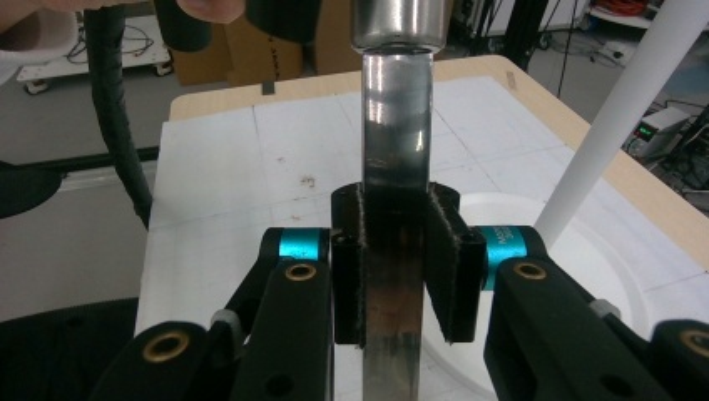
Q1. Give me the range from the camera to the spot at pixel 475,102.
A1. approximately 546 mm

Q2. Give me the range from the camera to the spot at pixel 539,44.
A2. approximately 2433 mm

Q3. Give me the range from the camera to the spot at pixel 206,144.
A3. approximately 464 mm

